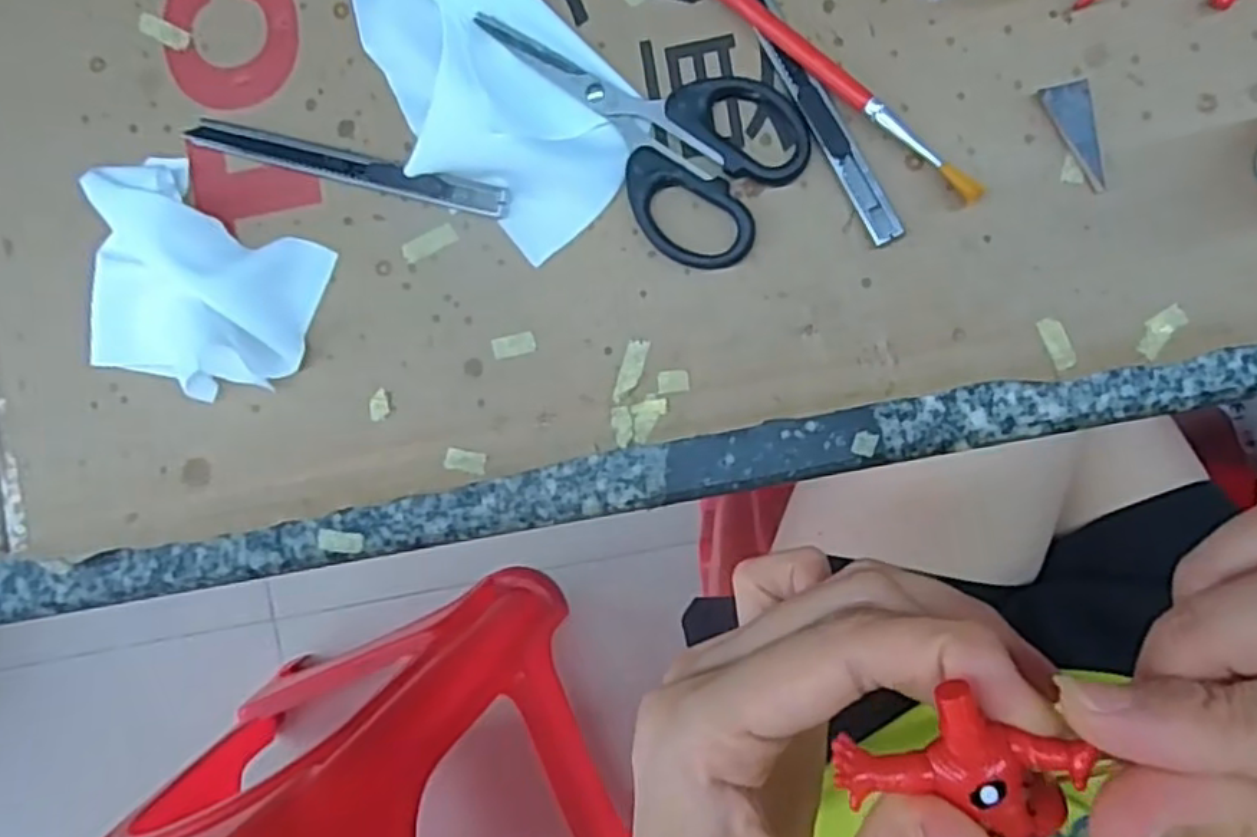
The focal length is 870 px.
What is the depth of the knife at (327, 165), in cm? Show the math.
Edges: (186, 130), (507, 205)
True span across the view: about 12.2 cm
Span in the image = sqrt((507 - 186)^2 + (205 - 130)^2) = 330 px
Depth = focal length * true span / span in the image = 870 * 12.2 / 330 = 32.2 cm
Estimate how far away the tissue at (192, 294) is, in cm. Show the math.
Edges: (92, 277), (331, 277)
True span across the view: about 8.7 cm
Span in the image = 331 - 92 = 239 px
Depth = focal length * true span / span in the image = 870 * 8.7 / 239 = 31.7 cm
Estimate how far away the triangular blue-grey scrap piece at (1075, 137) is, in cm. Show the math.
Edges: (1066, 82), (1095, 191)
True span across the view: about 3.9 cm
Span in the image = sqrt((1095 - 1066)^2 + (191 - 82)^2) = 113 px
Depth = focal length * true span / span in the image = 870 * 3.9 / 113 = 30.0 cm
